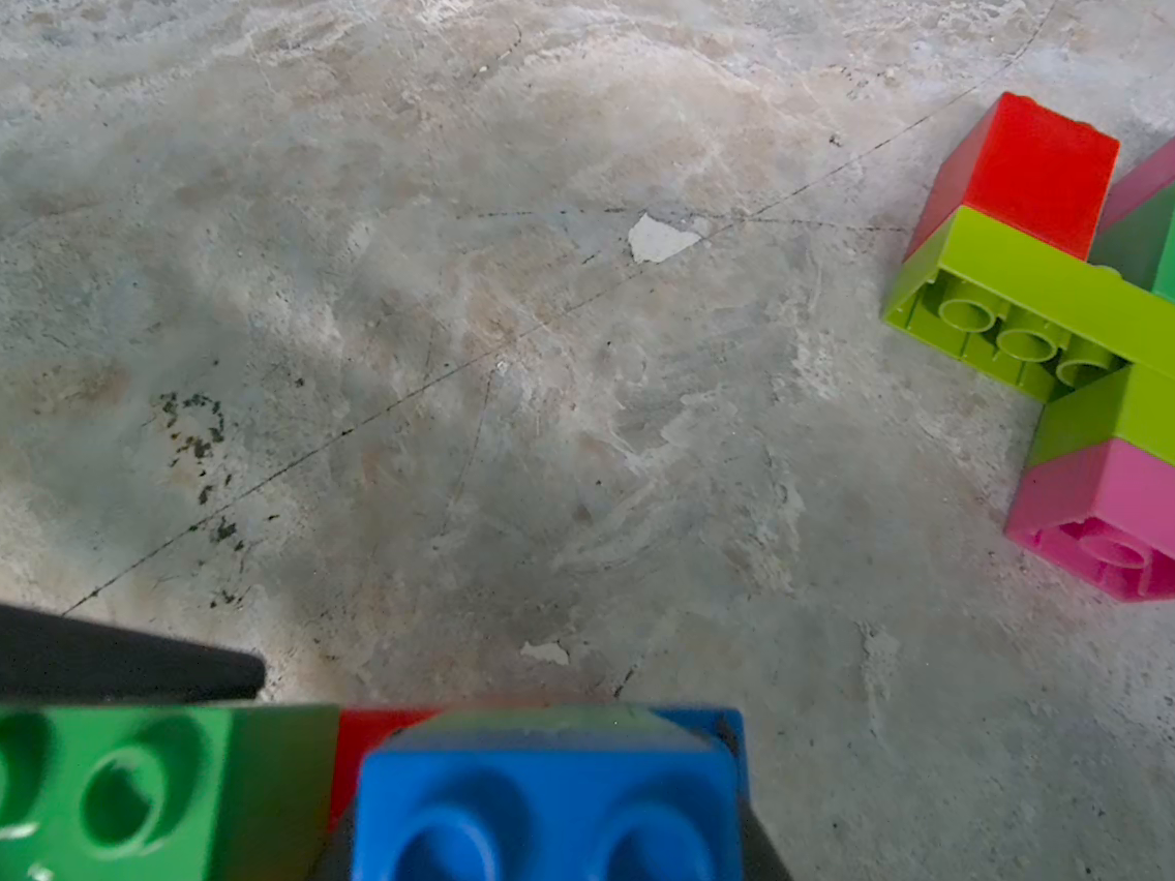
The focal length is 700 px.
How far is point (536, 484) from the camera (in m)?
0.18
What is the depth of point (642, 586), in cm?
17.7
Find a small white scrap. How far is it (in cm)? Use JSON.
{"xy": [660, 242], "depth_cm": 21.2}
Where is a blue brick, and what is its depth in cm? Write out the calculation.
Position in the image: (543, 841)
Endpoints: (354, 853), (740, 853)
Size in pixels = 740 − 354 = 386 px
Real size ≈ 3.2 cm
Depth = focal length × real size ÷ size in pixels = 700 × 3.2 ÷ 386 = 5.8 cm
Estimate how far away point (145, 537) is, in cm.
17.5
